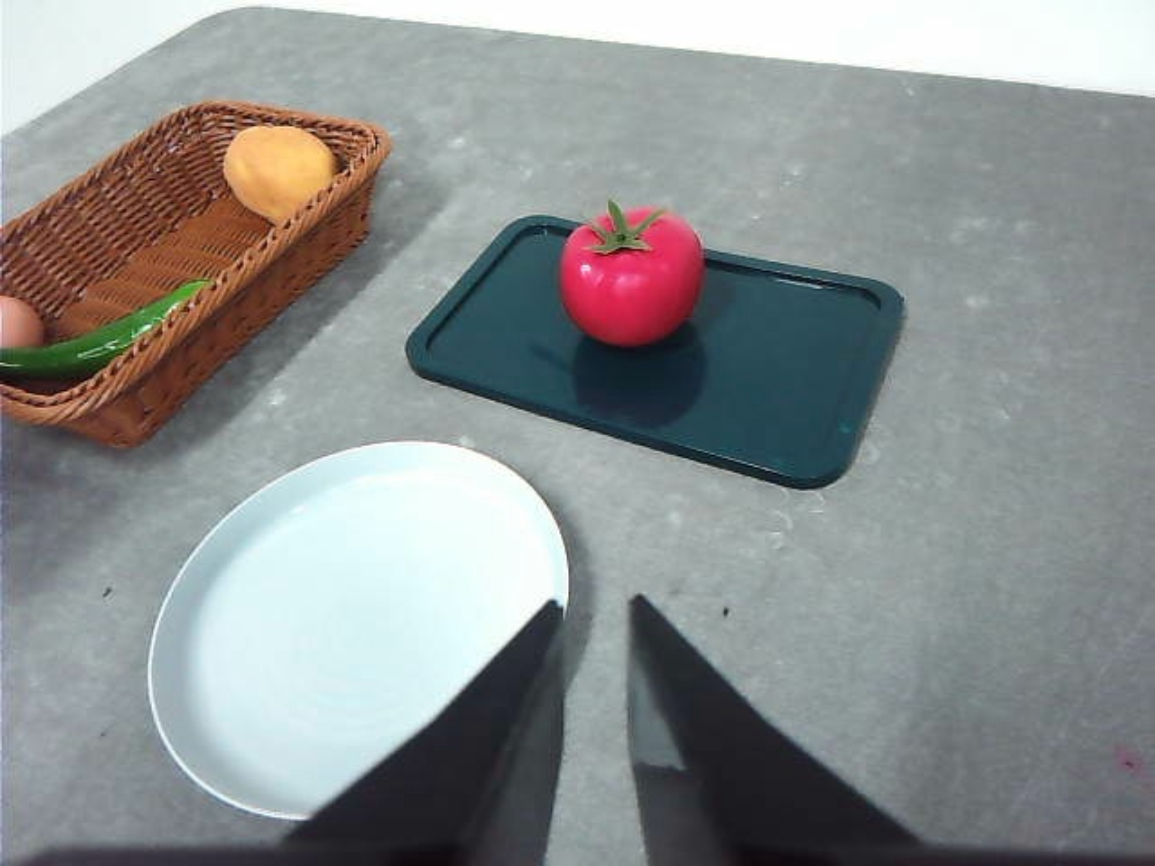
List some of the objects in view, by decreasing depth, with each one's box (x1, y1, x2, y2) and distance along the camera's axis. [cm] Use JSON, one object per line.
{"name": "brown wicker basket", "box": [0, 101, 392, 447], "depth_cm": 58.8}
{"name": "brown egg", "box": [0, 296, 45, 348], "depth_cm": 48.4}
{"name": "green chili pepper", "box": [0, 280, 211, 379], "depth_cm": 46.9}
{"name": "dark green tray", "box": [406, 216, 904, 487], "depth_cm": 45.1}
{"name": "red tomato", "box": [559, 202, 704, 346], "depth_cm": 42.7}
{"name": "white plate", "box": [148, 442, 568, 819], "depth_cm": 37.3}

